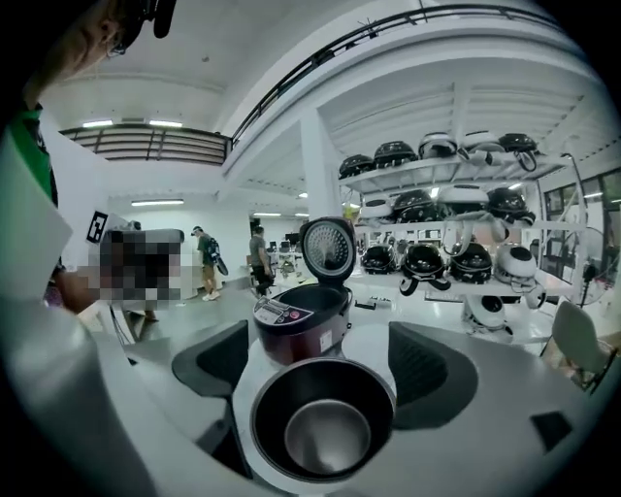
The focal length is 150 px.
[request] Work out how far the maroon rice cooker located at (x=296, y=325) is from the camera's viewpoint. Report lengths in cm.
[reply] approximately 33.0 cm
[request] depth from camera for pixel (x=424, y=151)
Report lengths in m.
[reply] approximately 0.771 m
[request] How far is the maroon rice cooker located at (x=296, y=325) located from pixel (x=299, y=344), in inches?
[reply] approximately 2.3 in
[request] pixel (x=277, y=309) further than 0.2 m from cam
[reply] yes
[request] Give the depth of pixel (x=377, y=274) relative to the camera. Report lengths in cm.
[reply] approximately 124.7 cm
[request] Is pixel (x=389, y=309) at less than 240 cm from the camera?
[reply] yes
